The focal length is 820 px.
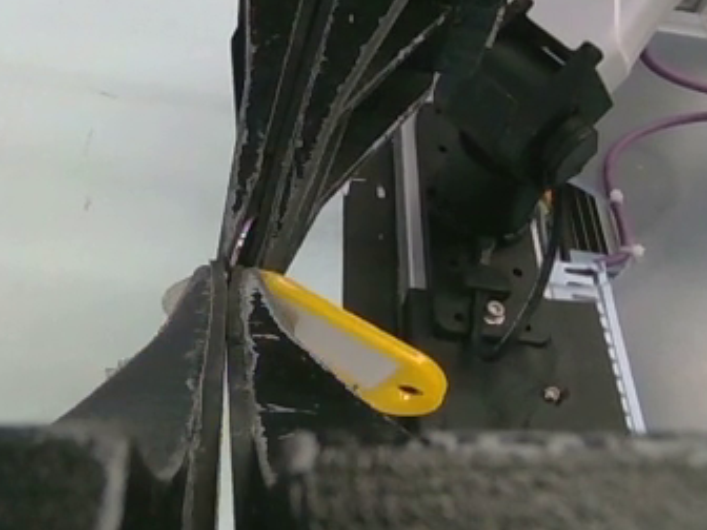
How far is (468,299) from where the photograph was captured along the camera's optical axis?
51.0 centimetres

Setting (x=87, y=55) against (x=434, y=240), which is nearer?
(x=434, y=240)

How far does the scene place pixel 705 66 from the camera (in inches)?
29.31

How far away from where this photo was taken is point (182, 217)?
1.684 feet

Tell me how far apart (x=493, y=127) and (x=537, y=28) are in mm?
56

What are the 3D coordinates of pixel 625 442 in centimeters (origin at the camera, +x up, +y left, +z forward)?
(-0.7, -1.1, 3.8)

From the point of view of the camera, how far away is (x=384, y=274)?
531 millimetres

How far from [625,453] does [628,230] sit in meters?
0.575

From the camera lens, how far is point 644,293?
1.836ft

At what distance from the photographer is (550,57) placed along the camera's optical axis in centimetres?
43.9

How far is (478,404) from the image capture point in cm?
47.6

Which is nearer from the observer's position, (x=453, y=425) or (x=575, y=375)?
(x=453, y=425)

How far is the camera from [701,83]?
0.720 m

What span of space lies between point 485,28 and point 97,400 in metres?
0.143

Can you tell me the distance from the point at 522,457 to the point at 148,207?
19.56 inches

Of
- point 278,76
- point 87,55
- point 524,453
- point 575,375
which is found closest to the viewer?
point 524,453

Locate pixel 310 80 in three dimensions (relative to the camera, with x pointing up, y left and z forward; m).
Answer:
(0.034, 0.008, 0.152)

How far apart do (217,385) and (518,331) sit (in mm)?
421

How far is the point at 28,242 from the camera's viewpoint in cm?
47.5

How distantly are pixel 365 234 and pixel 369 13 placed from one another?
15.69 inches

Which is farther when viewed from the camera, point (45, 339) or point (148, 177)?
point (148, 177)

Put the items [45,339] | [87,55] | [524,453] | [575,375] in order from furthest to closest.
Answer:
[87,55], [575,375], [45,339], [524,453]

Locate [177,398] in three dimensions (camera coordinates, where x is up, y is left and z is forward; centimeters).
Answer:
(-1.4, 1.9, 8.7)
